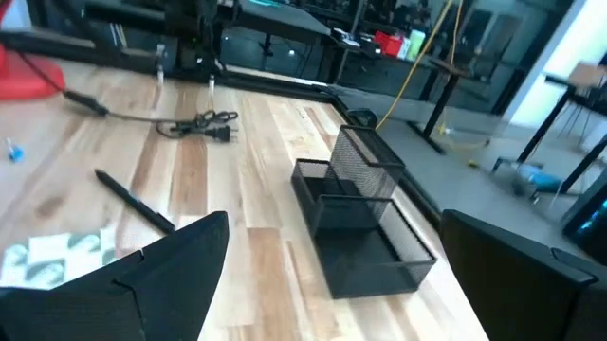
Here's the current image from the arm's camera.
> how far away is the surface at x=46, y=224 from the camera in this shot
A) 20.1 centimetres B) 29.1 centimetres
B) 29.1 centimetres
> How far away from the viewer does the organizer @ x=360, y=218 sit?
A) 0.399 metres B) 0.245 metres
A) 0.399 metres
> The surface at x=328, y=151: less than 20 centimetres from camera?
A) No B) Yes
A) No
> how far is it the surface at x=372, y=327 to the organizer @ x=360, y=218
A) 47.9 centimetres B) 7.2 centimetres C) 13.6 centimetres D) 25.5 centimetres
C) 13.6 centimetres
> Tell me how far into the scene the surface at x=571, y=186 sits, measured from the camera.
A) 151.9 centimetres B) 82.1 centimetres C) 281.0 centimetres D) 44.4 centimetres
C) 281.0 centimetres
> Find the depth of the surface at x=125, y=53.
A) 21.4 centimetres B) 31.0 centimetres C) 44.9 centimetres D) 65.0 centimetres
D) 65.0 centimetres
